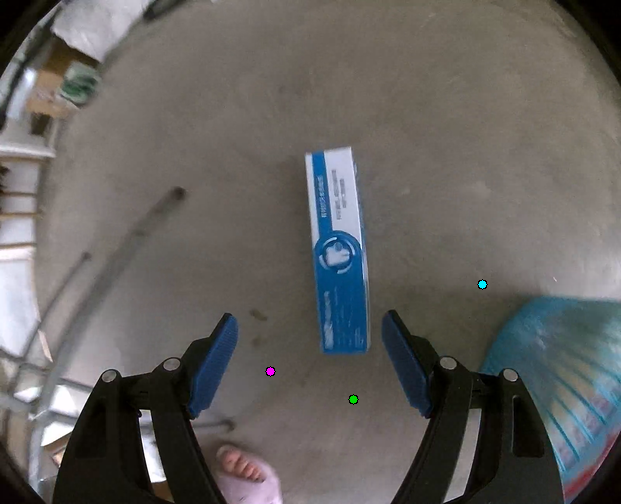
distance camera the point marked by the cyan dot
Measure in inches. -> 7.7 inches
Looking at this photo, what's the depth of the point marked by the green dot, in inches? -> 9.3 inches
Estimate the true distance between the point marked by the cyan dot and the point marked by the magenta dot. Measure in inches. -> 10.1 inches
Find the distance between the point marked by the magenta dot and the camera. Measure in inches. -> 10.3 inches
